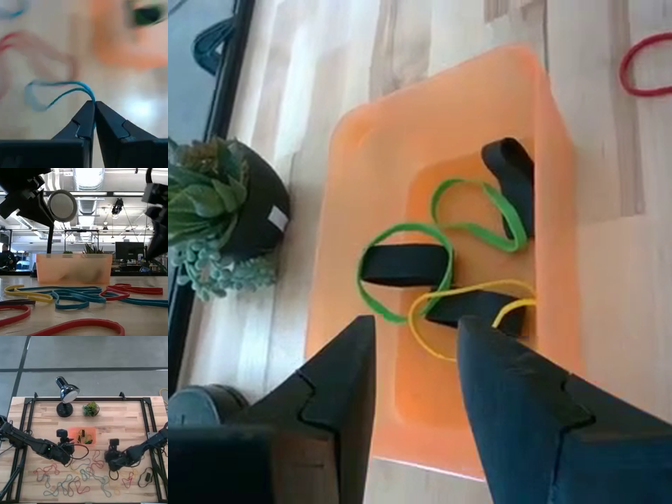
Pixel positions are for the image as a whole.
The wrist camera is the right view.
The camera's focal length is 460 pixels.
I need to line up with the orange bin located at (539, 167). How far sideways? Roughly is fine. right 2 inches
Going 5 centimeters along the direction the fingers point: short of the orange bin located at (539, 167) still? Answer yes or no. yes
